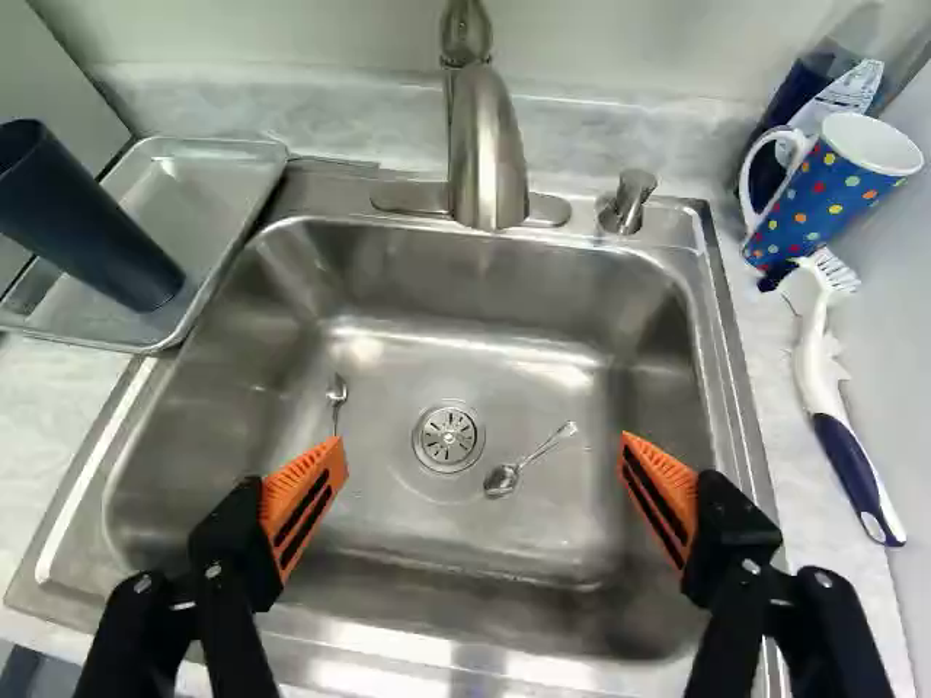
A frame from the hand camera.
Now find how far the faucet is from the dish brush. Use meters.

0.373

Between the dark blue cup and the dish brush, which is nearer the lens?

dark blue cup

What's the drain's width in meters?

0.107

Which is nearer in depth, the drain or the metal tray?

metal tray

